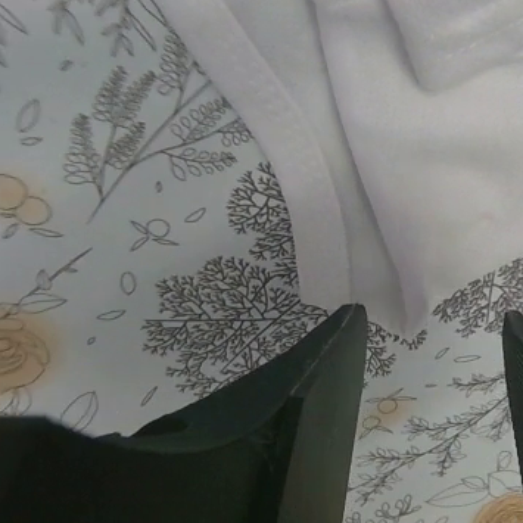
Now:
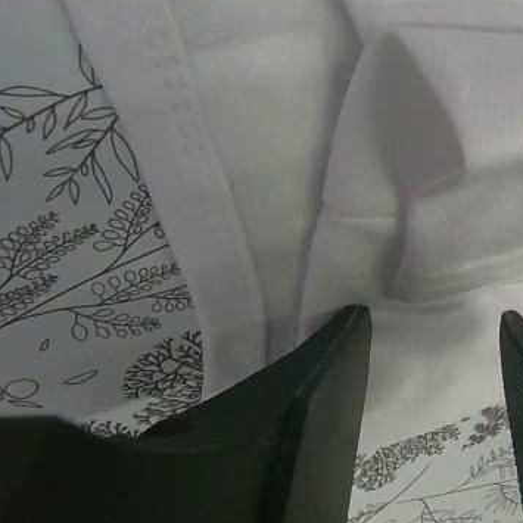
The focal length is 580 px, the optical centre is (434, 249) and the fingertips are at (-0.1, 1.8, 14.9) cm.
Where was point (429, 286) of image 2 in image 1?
[436, 55]
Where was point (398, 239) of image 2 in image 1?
[388, 16]
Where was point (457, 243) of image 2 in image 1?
out of view
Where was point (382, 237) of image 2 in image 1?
[376, 21]
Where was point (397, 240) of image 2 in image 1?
[388, 19]
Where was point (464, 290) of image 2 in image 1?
[489, 67]
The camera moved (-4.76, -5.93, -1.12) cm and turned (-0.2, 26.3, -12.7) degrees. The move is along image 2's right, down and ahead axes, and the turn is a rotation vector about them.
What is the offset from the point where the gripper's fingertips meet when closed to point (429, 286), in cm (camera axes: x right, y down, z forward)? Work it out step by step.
Same point in image 1: (436, 55)
Lens distortion: small
Without the rotation = (436, 55) rotated by (0.2, -26.3, 12.7) degrees = (203, 9)
Disparity in y = 9 - 286 = -277 px
Pixels from centre = 9 - 249 = -240 px
Depth = (focal length × move down - pixels from centre × move ahead) / disparity = (580 × (-5.93) - (-240) × (-1.12)) / (-277) = (-3439.4 - 268.8) / (-277) = -3708.2 / (-277) = 13.4 cm
Right of the camera = (x - centre x) × depth / focal length = (429 - 434) × 13.4 / 580 = -0.1 cm
Down from the camera = (y - centre y) × depth / focal length = (286 - 249) × 13.4 / 580 = 0.9 cm
Offset = (right, down, depth) - fingertips = (-0.1, 0.9, 13.4) - (-0.1, 1.8, 14.9) = (0.0, -0.9, -1.5) cm
Between the fingers? maybe
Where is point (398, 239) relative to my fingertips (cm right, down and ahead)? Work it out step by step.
Same point in image 1: (388, 16)
Lens distortion: small
Without the rotation = (388, 16) rotated by (0.2, -26.3, 12.7) degrees = (156, -55)
Disparity in y = -55 - 239 = -294 px
Pixels from centre = -55 - 249 = -304 px
Depth = (focal length × move down - pixels from centre × move ahead) / disparity = (580 × (-5.93) - (-304) × (-1.12)) / (-294) = (-3439.4 - 340.48) / (-294) = -3779.88 / (-294) = 12.9 cm
Right of the camera = (x - centre x) × depth / focal length = (398 - 434) × 12.9 / 580 = -0.8 cm
Down from the camera = (y - centre y) × depth / focal length = (239 - 249) × 12.9 / 580 = -0.2 cm
Offset = (right, down, depth) - fingertips = (-0.8, -0.2, 12.9) - (-0.1, 1.8, 14.9) = (-0.7, -2.0, -2.0) cm
Between the fingers? no
